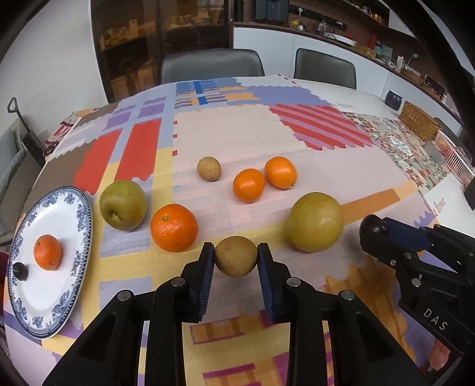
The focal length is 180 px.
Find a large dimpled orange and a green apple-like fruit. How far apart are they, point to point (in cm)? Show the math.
Large dimpled orange: pixel (173, 227), depth: about 13.0 cm
Green apple-like fruit: pixel (123, 205), depth: about 13.5 cm
Gap across the image: about 5.2 cm
Depth gap = 13.5 - 13.0 = 0.5 cm
Straight-line distance = sqrt(gap across the image^2 + depth gap^2) = sqrt(5.2^2 + 0.5^2) = 5.2 cm
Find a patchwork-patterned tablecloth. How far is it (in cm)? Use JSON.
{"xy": [237, 142], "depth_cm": 25.0}
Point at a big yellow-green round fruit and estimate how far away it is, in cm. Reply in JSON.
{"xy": [314, 221], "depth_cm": 12.5}
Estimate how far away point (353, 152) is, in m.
0.252
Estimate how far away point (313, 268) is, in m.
0.141
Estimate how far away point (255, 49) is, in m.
0.786
